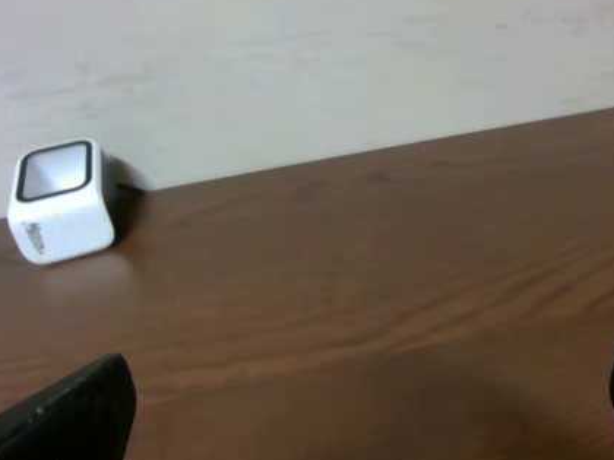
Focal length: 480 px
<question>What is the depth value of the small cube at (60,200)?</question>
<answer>18.9 in</answer>
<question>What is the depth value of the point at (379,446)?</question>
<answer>10.4 in</answer>
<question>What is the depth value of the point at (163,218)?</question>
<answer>21.5 in</answer>
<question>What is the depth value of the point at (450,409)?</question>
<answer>10.7 in</answer>
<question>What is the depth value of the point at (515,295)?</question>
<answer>13.2 in</answer>
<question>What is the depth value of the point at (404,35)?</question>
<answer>20.4 in</answer>
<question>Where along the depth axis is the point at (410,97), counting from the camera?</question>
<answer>21.9 in</answer>
